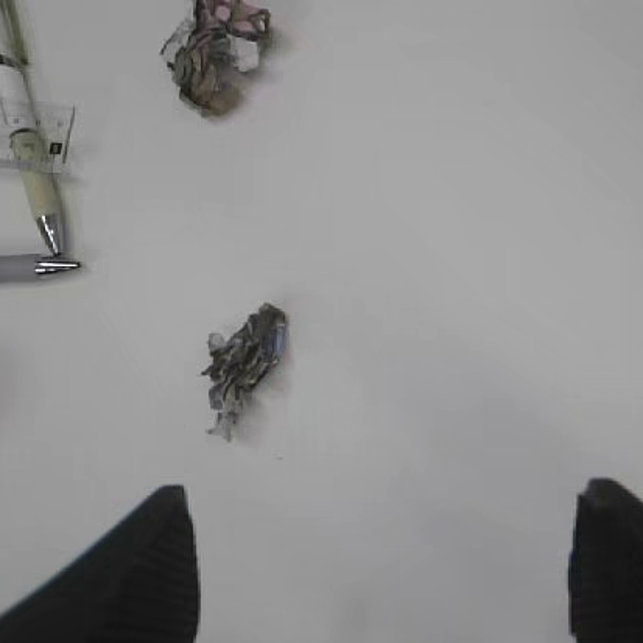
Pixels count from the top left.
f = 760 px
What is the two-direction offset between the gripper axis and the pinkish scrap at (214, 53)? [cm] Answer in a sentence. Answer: Aligning the claw with the pinkish scrap at (214, 53) in gripper coordinates takes 6.3 cm left and 5.1 cm up.
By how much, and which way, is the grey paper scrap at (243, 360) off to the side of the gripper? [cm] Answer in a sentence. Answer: Laterally, the grey paper scrap at (243, 360) lies away from the gripper tips by 5.0 cm left.
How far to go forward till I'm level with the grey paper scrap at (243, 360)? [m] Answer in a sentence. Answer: Only counting the approach direction, the grey paper scrap at (243, 360) is forward of the fingertip plane by 0.170 m.
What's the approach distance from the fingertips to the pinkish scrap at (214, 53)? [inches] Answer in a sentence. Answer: The forward distance from the fingertips along the approach axis to the pinkish scrap at (214, 53) is 9.3 in.
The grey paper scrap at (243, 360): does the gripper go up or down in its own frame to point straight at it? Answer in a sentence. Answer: In the gripper's own frame, the vertical direction toward the grey paper scrap at (243, 360) is down.
